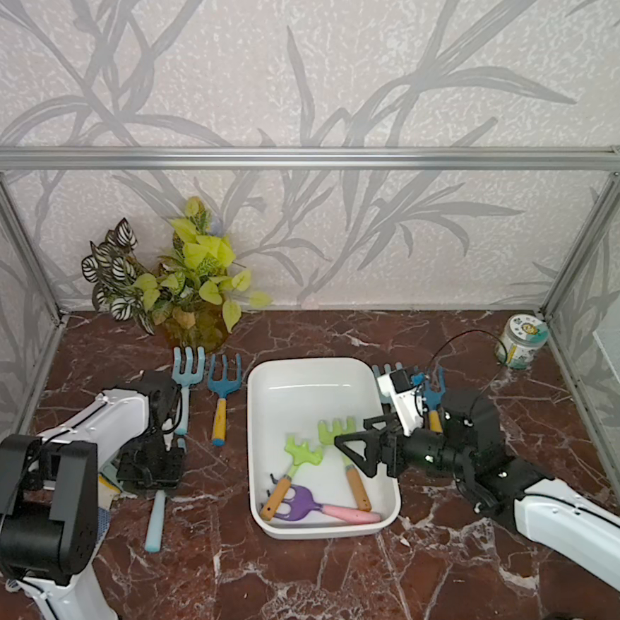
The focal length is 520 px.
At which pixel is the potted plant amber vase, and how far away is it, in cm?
(192, 300), 100.8 cm
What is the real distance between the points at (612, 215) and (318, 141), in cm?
60.7
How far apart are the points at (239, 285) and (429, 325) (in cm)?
47.9
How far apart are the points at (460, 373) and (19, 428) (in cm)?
93.6
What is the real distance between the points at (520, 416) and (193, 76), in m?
0.879
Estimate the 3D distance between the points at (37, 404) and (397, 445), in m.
0.760
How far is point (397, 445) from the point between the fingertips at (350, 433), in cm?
11.0
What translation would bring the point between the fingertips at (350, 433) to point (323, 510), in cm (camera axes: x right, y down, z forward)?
-3.5, 14.8, 9.4
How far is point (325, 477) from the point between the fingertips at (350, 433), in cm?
18.7
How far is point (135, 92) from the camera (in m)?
0.888
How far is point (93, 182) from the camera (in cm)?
101.6
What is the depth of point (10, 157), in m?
0.947
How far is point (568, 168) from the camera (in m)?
1.008
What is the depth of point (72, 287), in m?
1.219
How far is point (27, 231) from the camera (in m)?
1.084
